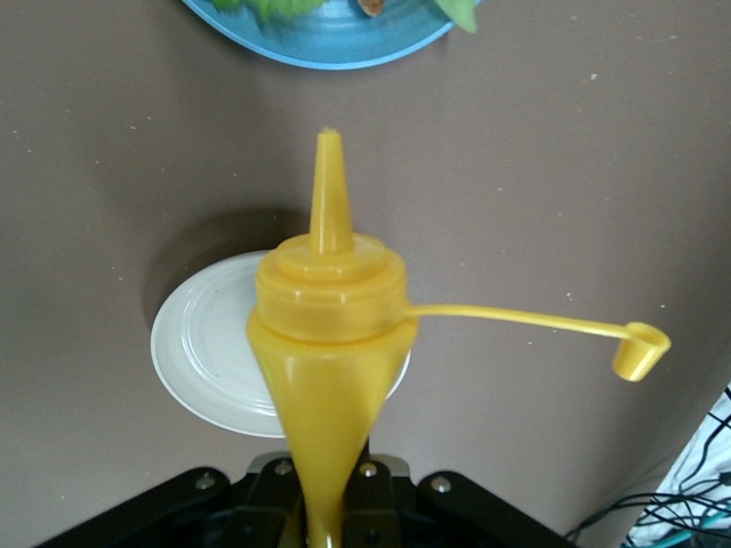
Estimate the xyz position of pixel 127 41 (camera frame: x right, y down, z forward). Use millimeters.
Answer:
(-134, -131, 244)

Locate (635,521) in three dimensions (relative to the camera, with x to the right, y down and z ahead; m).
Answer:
(0.375, 0.344, 0.613)

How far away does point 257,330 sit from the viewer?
11.1 centimetres

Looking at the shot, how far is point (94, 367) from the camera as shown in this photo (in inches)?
14.43

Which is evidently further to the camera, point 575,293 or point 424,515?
point 575,293

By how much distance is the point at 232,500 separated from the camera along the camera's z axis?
0.112m

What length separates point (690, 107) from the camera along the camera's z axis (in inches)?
11.76

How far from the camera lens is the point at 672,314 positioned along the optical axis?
1.322 ft

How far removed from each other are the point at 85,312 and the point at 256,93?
215 millimetres

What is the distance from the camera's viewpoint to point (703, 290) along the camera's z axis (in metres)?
0.391

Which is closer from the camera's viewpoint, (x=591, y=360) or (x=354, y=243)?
(x=354, y=243)

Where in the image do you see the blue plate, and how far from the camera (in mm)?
(330, 47), 241 mm

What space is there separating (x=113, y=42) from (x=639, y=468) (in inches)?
26.34

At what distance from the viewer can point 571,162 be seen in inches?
12.29

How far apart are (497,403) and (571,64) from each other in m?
0.311

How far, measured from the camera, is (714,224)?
0.353m

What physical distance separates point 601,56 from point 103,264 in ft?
1.193

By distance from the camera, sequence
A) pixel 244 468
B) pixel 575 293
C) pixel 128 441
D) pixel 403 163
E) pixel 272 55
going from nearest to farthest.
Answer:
pixel 272 55, pixel 403 163, pixel 575 293, pixel 128 441, pixel 244 468
